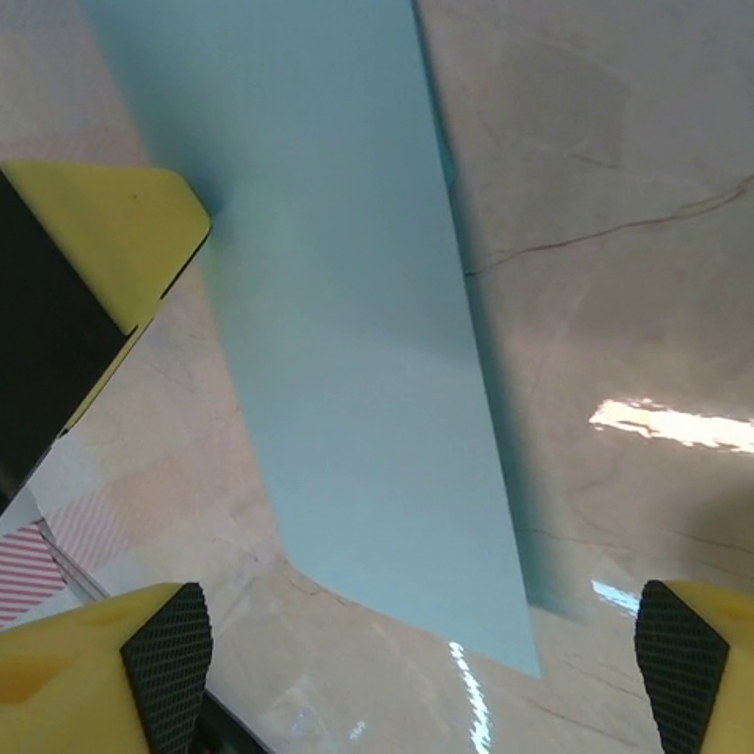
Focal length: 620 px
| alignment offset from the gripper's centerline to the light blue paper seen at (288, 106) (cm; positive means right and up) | (-2.5, 6.8) |
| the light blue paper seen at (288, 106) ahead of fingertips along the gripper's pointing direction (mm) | 57 |
